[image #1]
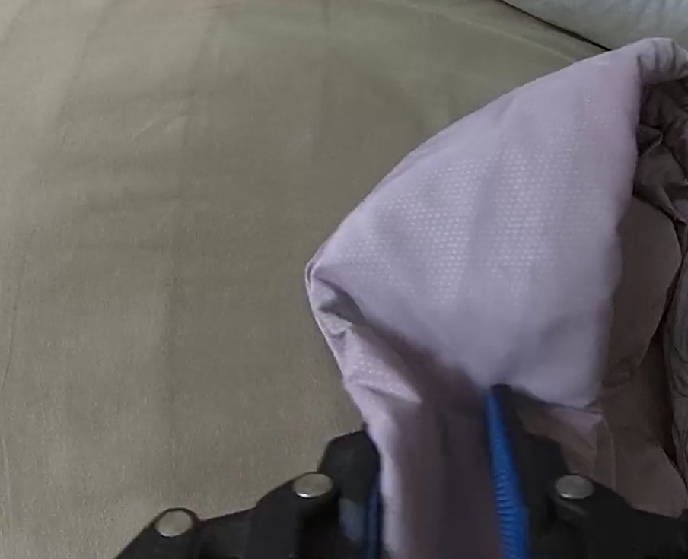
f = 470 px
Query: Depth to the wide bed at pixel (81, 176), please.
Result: Approximately 6.2 inches
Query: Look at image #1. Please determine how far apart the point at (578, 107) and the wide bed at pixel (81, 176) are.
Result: Approximately 6.7 inches
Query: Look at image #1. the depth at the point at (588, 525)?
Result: Approximately 2.4 inches
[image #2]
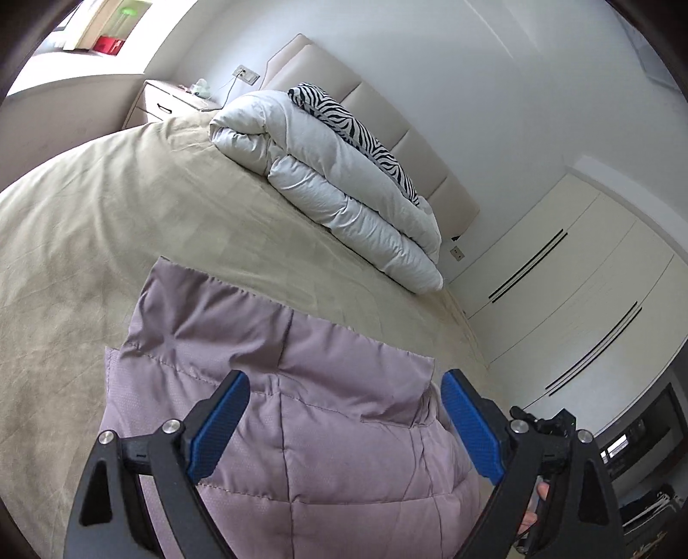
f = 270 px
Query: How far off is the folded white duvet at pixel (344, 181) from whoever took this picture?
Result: Approximately 28.9 inches
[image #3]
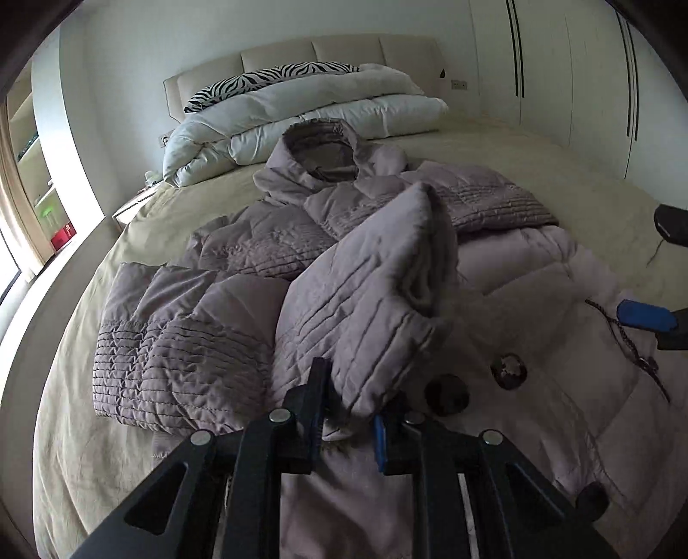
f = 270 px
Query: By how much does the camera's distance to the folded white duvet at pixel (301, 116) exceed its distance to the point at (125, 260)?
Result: Approximately 10.1 inches
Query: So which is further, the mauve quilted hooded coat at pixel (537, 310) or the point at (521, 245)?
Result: The point at (521, 245)
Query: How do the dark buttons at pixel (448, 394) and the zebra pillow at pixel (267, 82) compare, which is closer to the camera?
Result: The dark buttons
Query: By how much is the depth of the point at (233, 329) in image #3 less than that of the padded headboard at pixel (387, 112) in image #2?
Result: 46.0 inches
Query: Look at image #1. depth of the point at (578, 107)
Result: Approximately 3.5 inches
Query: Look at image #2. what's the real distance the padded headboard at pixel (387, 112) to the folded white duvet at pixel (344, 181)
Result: Approximately 40.4 inches
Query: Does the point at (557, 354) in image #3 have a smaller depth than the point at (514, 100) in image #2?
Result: Yes
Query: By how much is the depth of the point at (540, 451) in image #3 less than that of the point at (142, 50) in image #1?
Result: 3.7 inches
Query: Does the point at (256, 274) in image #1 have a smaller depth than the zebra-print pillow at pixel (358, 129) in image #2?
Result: Yes
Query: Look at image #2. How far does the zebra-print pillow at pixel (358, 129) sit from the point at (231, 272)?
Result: Approximately 24.3 inches
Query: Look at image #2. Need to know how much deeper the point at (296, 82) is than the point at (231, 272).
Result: Approximately 29.3 inches
